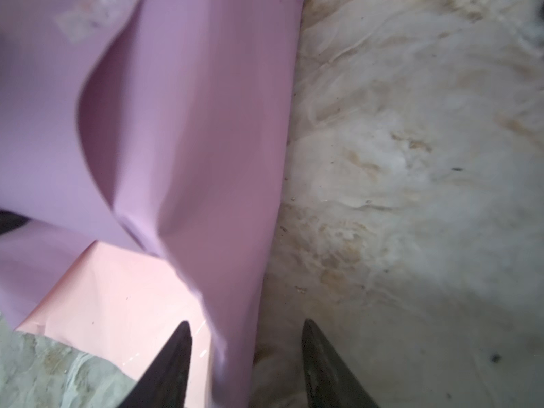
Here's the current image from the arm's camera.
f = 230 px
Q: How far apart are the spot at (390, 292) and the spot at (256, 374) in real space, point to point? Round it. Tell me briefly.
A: Just about 7 cm.
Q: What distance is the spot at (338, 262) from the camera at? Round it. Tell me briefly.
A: About 10 cm from the camera.
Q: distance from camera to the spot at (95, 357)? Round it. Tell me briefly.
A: Estimated at 13 cm.
